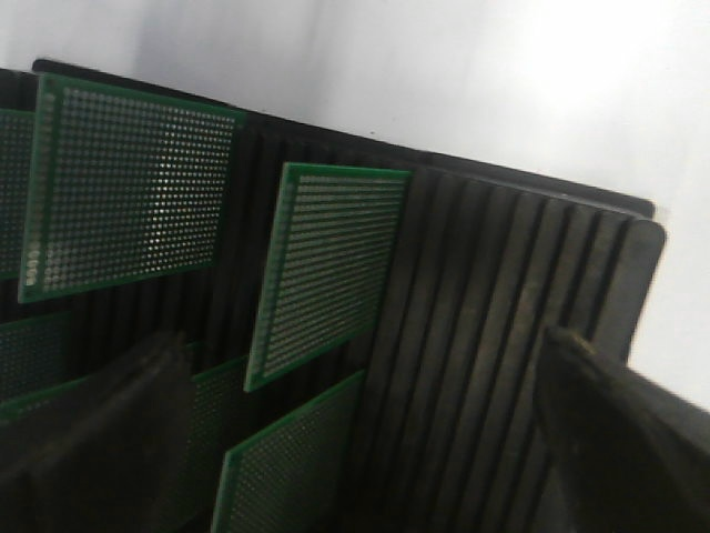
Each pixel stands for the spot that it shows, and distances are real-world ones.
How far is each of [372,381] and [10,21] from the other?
22.9 centimetres

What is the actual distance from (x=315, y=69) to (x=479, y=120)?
0.073 metres

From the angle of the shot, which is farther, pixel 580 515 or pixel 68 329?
pixel 68 329

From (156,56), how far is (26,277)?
0.133m

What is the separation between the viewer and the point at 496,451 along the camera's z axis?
20.7 cm

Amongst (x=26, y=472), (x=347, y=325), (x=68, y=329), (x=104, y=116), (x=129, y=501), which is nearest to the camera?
(x=26, y=472)

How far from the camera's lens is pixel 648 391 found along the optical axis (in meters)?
0.080

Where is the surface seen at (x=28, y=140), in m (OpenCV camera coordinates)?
(-0.114, -0.035, 0.191)

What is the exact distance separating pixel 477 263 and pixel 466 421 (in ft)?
0.199

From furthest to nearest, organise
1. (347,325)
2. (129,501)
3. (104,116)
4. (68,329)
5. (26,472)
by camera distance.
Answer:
1. (68,329)
2. (347,325)
3. (104,116)
4. (129,501)
5. (26,472)

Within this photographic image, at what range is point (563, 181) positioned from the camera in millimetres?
222

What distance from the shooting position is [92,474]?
7.4cm

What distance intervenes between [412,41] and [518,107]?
5.2 cm

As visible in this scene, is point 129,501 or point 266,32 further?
point 266,32

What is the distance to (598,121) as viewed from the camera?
22.0 cm

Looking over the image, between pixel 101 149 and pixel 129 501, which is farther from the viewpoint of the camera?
pixel 101 149

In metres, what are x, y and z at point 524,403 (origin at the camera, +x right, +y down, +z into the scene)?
(0.063, 0.060, 0.204)

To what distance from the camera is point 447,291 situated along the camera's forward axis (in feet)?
0.668

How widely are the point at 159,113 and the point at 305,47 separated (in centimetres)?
8.7

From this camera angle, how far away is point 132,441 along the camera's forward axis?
0.083 metres

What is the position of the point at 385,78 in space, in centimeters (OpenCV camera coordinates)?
(1.2, -6.9, 23.0)

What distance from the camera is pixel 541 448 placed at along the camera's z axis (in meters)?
0.205

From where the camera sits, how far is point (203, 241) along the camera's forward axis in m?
0.206
